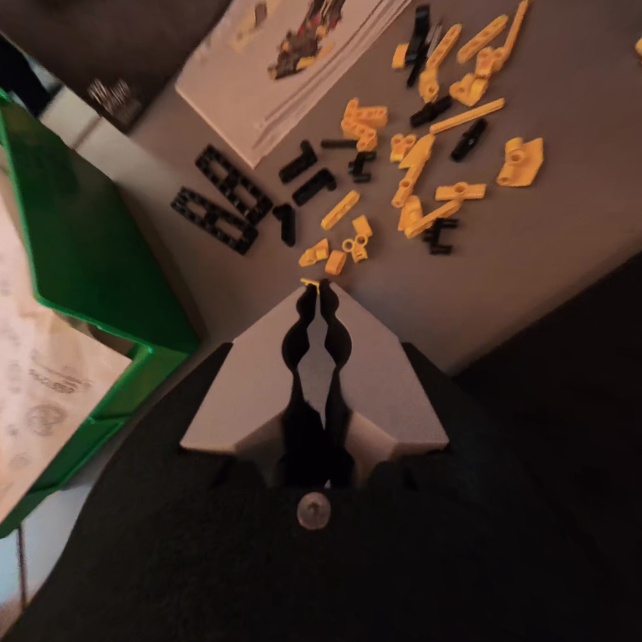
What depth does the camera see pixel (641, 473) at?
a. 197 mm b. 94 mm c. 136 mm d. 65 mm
b.
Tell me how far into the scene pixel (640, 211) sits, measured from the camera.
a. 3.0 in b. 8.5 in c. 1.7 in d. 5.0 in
d.
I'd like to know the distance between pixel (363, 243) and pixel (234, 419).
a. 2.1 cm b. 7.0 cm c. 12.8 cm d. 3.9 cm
c.
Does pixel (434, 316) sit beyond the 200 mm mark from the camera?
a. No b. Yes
a.
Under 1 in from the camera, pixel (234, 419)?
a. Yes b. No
b.
